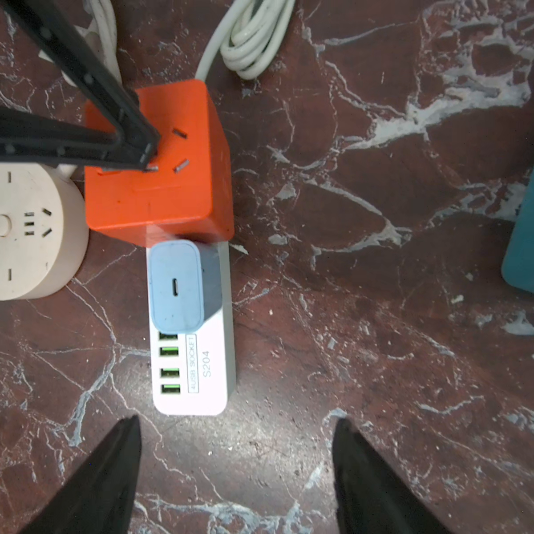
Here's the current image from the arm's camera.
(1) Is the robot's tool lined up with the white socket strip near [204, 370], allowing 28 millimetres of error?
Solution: No
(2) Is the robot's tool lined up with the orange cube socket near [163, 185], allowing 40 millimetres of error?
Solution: No
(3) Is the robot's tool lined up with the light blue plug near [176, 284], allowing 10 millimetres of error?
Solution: No
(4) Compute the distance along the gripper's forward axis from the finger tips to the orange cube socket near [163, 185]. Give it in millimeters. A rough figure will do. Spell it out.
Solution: Sixty-eight millimetres
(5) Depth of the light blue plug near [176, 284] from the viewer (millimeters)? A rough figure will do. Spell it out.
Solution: One hundred forty-eight millimetres
